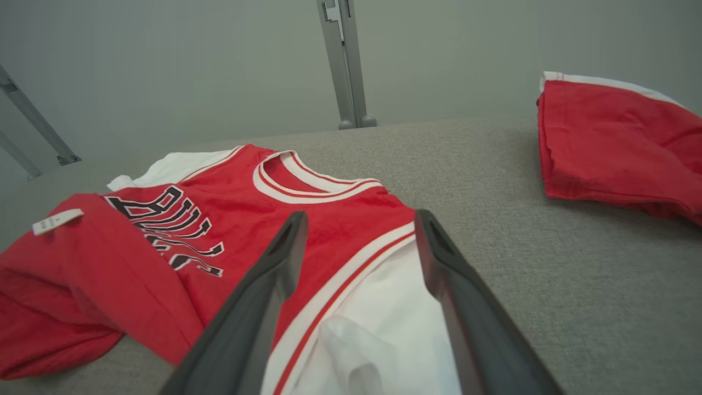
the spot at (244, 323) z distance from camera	64 millimetres
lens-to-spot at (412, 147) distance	311 millimetres
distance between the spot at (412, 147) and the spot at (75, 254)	301 millimetres
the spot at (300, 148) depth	356 millimetres
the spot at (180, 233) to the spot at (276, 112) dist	534 millimetres
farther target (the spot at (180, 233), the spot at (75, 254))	the spot at (180, 233)
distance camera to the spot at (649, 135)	208 millimetres
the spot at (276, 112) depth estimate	697 millimetres
